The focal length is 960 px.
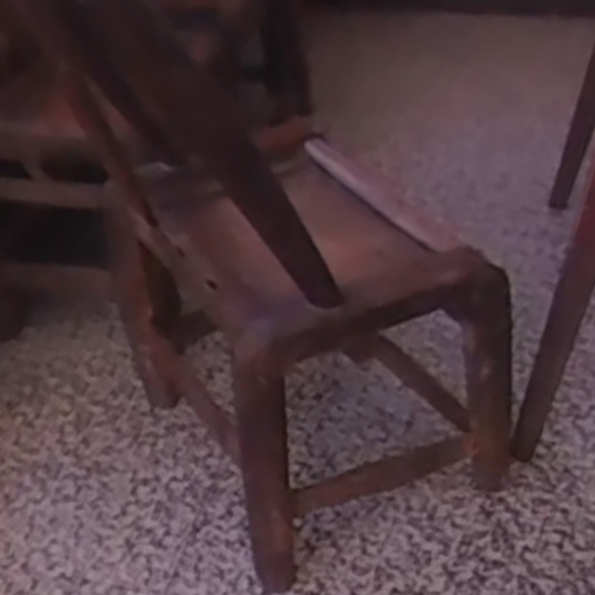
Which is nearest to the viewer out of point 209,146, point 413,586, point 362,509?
point 209,146

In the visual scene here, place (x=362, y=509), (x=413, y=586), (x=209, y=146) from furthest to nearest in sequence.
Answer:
(x=362, y=509) → (x=413, y=586) → (x=209, y=146)

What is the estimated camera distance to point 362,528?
101.7 cm

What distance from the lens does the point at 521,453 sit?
3.569ft

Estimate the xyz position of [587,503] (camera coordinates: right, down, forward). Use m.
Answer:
(0.316, 0.225, 1.026)

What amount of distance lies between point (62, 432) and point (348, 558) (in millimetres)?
403

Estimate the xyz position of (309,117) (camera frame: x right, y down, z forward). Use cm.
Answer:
(2.5, -37.5, 208.4)

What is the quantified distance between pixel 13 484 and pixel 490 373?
557mm

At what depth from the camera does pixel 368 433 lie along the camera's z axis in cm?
114.7

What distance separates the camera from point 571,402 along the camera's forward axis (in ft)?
3.845

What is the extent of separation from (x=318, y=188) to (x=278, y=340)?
0.298 m

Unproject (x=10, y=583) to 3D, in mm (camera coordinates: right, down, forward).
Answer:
(-297, 296, 971)

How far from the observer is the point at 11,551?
1008 millimetres

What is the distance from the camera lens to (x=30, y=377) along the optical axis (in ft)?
4.089

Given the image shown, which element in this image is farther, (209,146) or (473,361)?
(473,361)

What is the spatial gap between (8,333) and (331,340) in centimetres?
65.0

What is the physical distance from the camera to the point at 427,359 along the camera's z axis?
1283 millimetres

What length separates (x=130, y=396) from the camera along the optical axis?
123.6 centimetres

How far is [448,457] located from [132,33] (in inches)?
22.04

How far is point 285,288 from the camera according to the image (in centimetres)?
84.6

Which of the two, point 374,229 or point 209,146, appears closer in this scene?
point 209,146

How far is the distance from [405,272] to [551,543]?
342 millimetres
